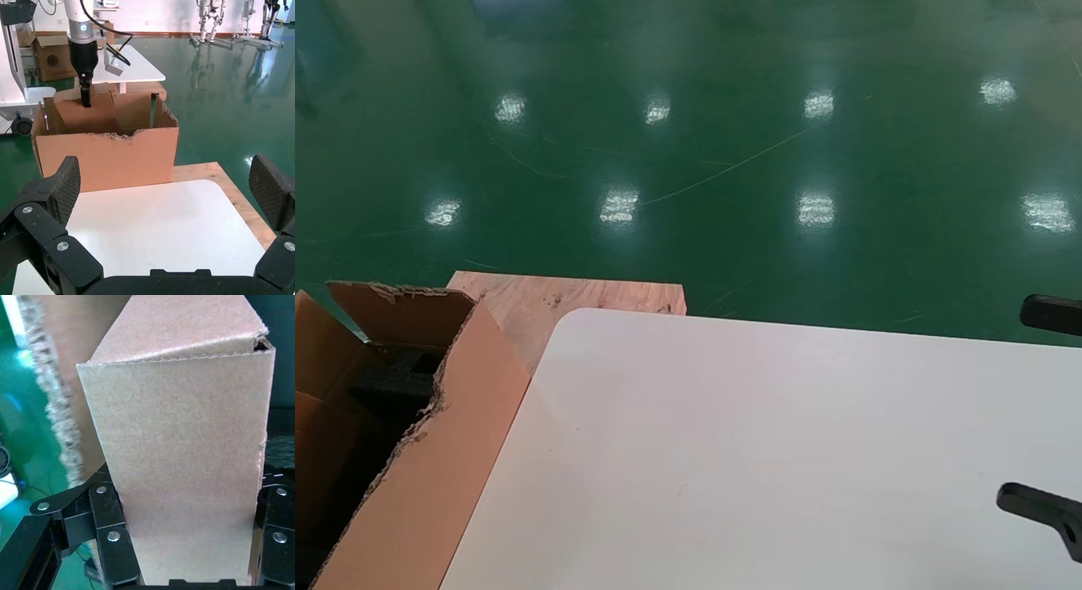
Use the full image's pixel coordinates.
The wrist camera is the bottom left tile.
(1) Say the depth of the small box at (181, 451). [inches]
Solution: Approx. 4.4 inches.
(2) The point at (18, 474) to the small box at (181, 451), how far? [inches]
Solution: Approx. 73.0 inches.
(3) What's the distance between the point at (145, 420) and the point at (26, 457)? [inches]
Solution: Approx. 68.1 inches.
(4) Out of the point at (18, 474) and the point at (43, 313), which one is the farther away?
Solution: The point at (18, 474).
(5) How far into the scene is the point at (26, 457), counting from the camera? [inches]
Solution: Approx. 66.9 inches.
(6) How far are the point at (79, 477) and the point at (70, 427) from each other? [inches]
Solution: Approx. 1.6 inches.
